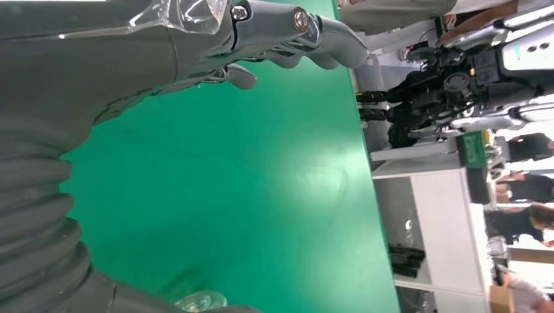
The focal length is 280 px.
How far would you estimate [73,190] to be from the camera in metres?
0.234

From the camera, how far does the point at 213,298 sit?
29.8 centimetres
